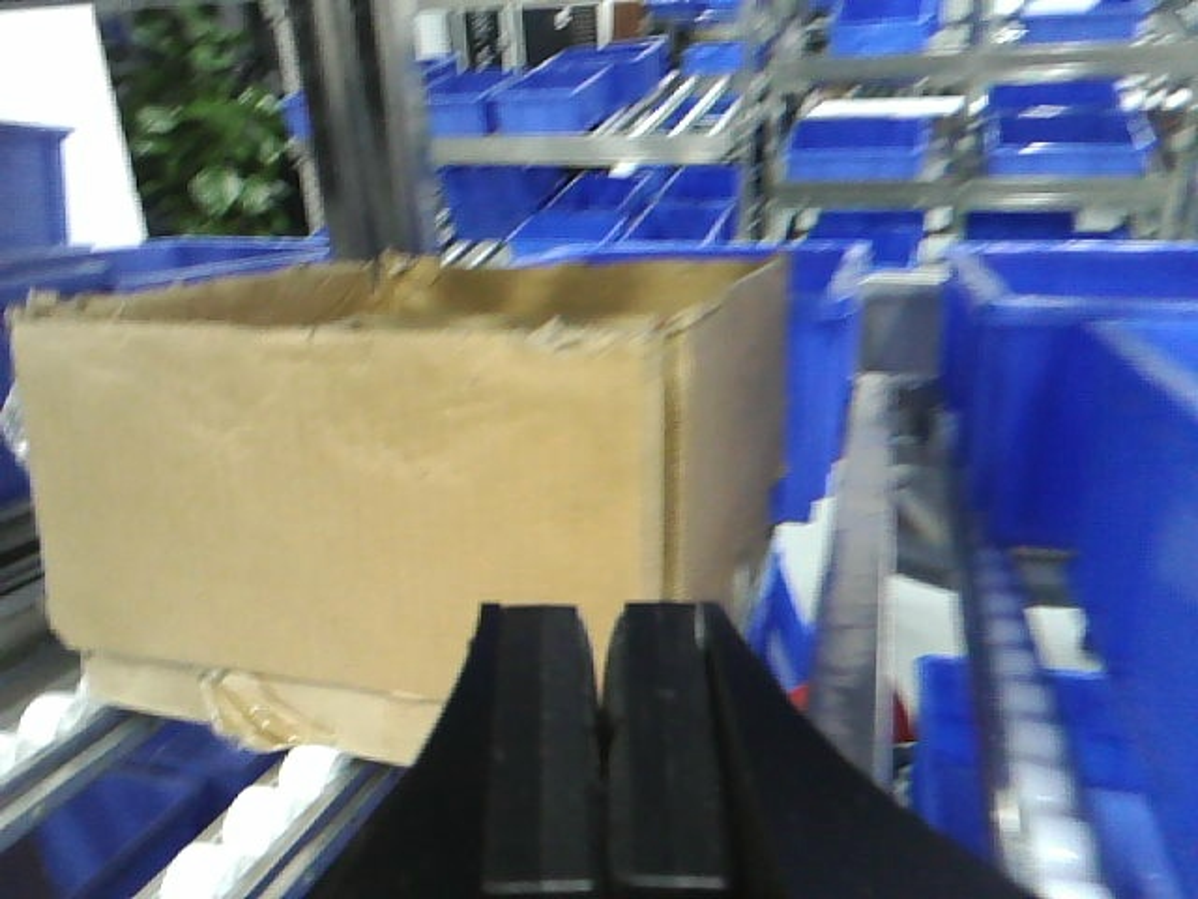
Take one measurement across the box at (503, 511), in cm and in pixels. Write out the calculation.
Actual size ≈ 38.8 cm
Edges: (38, 508), (769, 513)
Size in pixels = √((769 − 38)² + (513 − 508)²) = 731 px
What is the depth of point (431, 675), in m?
0.388
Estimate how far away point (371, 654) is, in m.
0.392
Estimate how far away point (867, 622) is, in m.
0.507
